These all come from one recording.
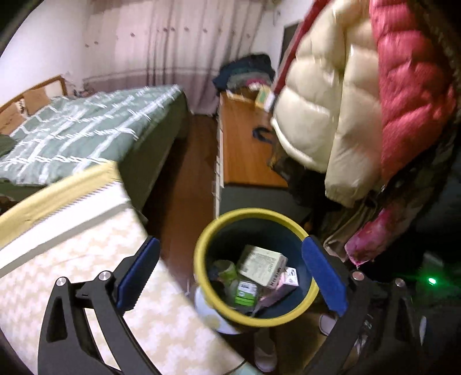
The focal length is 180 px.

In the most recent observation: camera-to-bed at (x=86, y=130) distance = 32.4 inches
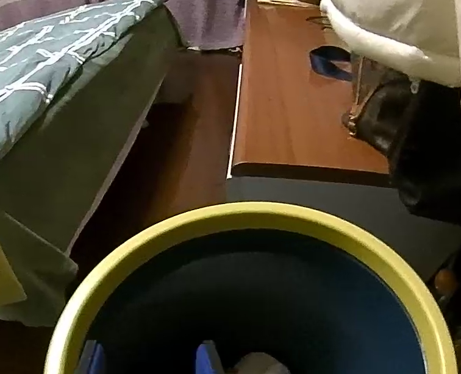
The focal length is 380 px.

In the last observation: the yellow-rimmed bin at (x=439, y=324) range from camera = 7.6 inches
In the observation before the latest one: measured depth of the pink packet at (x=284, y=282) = 12.3 inches
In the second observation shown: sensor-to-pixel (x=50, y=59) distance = 41.1 inches
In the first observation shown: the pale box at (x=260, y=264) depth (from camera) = 14.0 inches
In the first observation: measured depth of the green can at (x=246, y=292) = 13.2 inches
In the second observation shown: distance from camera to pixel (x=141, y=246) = 9.6 inches
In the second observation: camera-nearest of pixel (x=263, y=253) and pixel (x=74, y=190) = Pixel (x=263, y=253)
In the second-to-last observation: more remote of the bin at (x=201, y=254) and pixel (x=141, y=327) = The bin at (x=201, y=254)
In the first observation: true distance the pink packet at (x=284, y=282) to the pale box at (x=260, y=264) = 2.6 inches
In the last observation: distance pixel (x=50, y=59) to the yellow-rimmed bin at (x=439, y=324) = 47.0 inches
